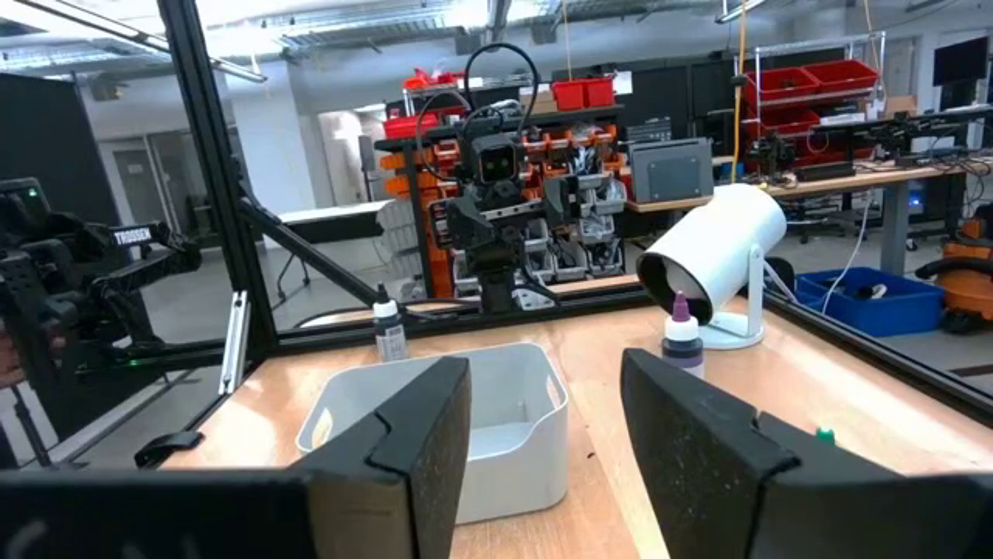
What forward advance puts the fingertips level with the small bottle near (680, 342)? 28.4 centimetres
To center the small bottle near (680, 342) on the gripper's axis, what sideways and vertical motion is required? Right: 14.1 centimetres, then down: 14.1 centimetres
